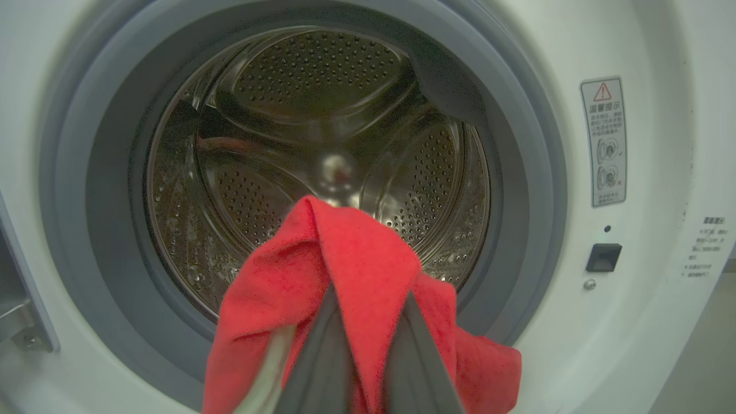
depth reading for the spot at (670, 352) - 0.18 meters.
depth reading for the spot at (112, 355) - 0.21 meters.
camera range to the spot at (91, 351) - 0.20 meters.
